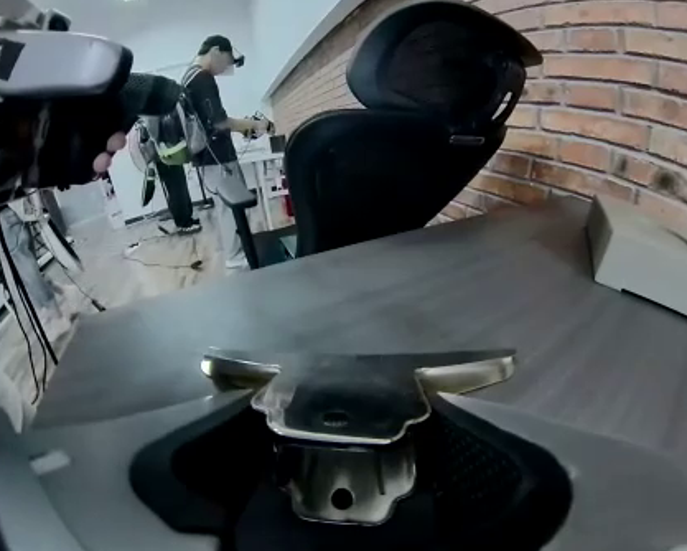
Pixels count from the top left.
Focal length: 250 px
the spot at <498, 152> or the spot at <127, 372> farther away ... spot at <498, 152>
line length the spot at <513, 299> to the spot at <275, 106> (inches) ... 142.5
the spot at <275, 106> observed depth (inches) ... 111.5
